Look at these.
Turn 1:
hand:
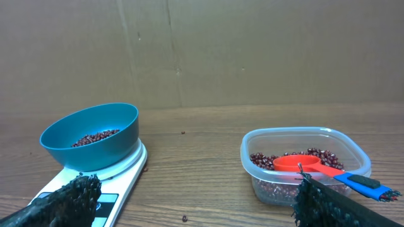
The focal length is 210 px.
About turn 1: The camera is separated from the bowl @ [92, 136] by 42.6 centimetres.
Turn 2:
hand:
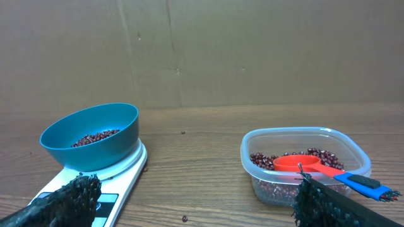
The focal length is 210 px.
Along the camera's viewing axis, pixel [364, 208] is 6.5 centimetres out.
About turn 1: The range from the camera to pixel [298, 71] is 55.4 centimetres.
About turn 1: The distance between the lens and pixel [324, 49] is 52.3 centimetres.
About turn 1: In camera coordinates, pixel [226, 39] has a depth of 55.0 centimetres.
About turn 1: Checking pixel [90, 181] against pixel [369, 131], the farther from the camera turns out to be pixel [369, 131].
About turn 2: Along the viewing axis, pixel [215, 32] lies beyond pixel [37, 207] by 48.6 centimetres.
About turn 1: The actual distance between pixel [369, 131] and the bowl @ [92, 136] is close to 58.5 centimetres.
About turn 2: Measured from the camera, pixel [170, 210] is 30.5 centimetres away.
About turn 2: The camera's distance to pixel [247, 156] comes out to 28.4 centimetres.
